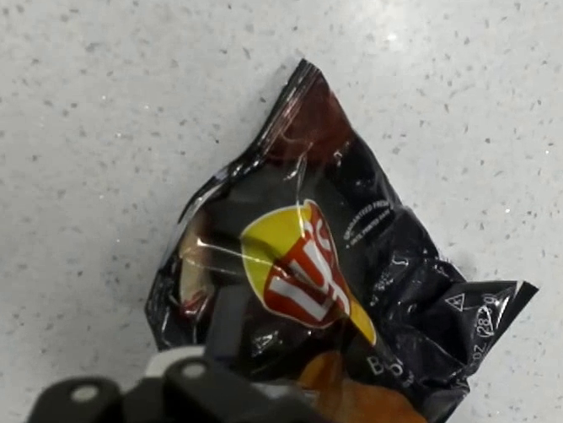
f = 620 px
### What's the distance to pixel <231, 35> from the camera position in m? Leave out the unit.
0.23

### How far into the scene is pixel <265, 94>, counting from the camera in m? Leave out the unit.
0.24

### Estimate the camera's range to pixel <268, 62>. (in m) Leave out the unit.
0.24

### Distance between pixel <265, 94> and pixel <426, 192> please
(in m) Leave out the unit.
0.08

